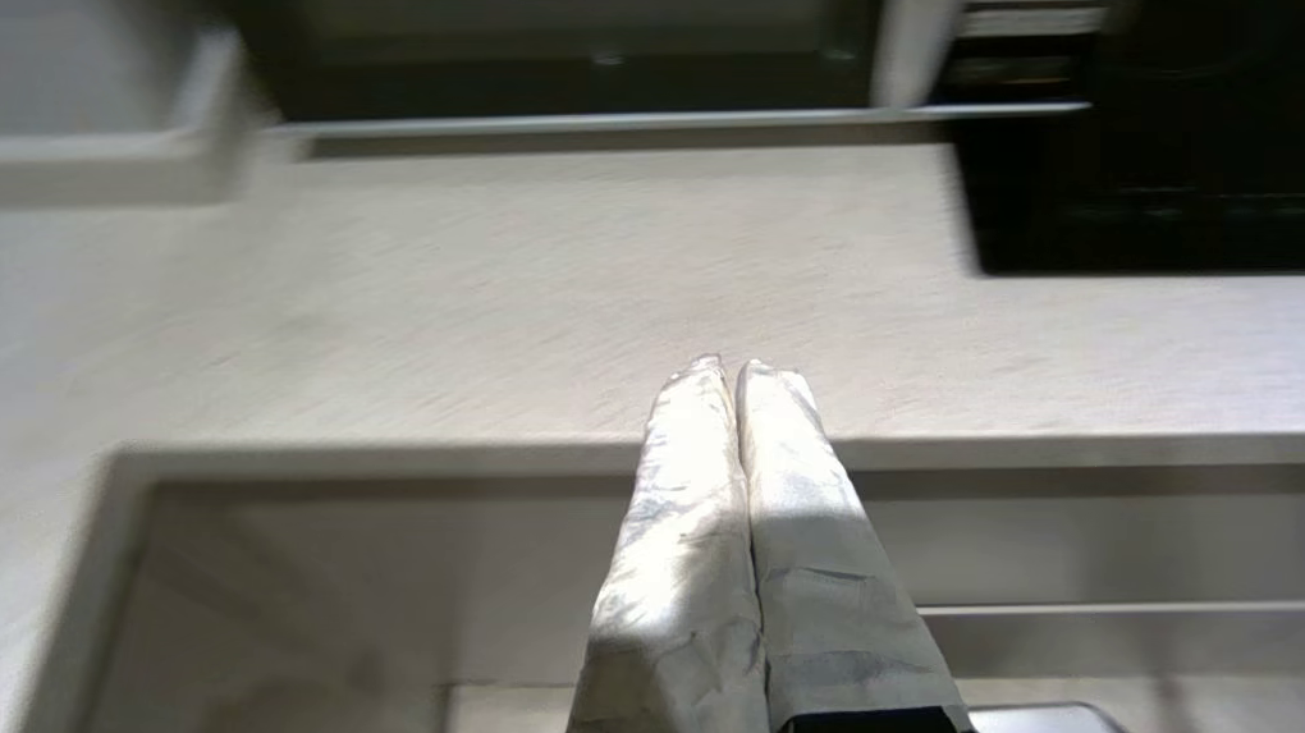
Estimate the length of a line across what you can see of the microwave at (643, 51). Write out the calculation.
Real size ≈ 46.7 cm
Edges: (250, 51), (1093, 51)
Apparent size = 1093 − 250 = 843 px
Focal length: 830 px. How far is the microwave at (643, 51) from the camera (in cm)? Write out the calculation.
Distance from the camera = focal length × real size ÷ apparent size = 830 × 46.7 ÷ 843 = 46.0 cm
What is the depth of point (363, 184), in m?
0.54
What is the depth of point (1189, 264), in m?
0.47
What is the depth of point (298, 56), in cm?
46.5
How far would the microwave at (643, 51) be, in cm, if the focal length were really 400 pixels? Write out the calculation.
Distance from the camera = focal length × real size ÷ apparent size = 400 × 46.7 ÷ 843 = 22.2 cm
